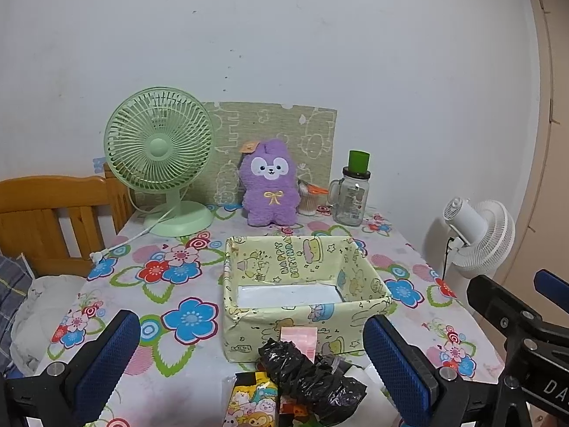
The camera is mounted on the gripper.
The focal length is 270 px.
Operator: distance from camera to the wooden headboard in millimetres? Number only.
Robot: 658
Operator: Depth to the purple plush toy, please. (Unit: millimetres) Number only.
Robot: 619
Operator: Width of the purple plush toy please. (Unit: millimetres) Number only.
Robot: 124
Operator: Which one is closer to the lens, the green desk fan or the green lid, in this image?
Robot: green desk fan
